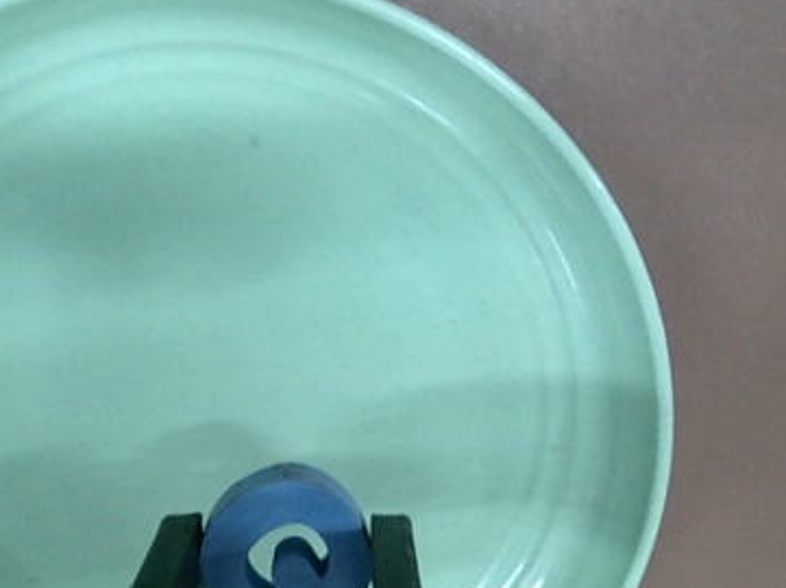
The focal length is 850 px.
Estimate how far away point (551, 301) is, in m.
0.183
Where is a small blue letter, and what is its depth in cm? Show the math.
Position in the image: (286, 573)
Edges: (207, 585), (362, 520)
Apparent size = √((362 - 207)² + (585 - 520)²) = 168 px
Real size ≈ 3.1 cm
Distance from the camera = focal length × real size / apparent size = 850 × 3.1 / 168 = 15.7 cm
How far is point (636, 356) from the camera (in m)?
0.176
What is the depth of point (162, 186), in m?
0.181
